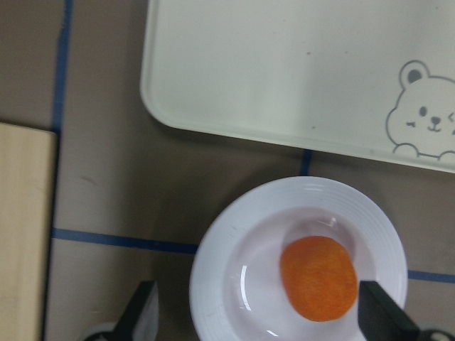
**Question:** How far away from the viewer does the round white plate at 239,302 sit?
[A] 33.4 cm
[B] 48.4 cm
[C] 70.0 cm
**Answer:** A

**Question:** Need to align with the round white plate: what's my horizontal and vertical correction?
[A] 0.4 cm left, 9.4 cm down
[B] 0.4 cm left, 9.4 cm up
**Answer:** A

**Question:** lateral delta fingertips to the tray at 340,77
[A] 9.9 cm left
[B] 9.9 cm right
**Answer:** B

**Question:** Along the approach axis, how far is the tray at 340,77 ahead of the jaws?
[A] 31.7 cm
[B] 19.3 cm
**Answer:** B

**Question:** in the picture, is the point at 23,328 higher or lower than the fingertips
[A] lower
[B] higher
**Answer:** A

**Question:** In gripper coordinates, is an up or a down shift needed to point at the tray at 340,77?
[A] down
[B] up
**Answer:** B

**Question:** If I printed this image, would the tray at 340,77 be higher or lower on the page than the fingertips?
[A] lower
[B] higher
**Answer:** B

